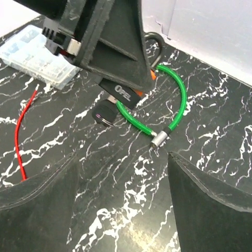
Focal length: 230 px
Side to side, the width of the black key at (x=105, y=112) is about 0.024 m.
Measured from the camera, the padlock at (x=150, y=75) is 0.210 m away.
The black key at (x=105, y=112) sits 0.223 m from the camera.
